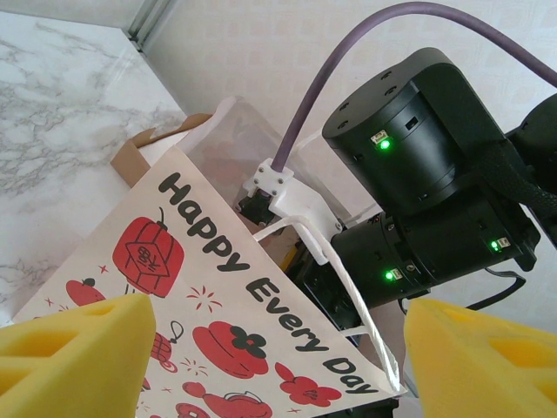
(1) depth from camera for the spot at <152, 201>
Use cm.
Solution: approximately 19.3 cm
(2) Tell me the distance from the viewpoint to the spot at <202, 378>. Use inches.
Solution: approximately 10.4 in
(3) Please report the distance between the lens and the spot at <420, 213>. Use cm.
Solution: approximately 19.7 cm
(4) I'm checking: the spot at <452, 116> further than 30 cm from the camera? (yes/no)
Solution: no
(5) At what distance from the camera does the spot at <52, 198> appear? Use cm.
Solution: approximately 39.0 cm
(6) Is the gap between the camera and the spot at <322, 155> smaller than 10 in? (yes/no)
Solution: no
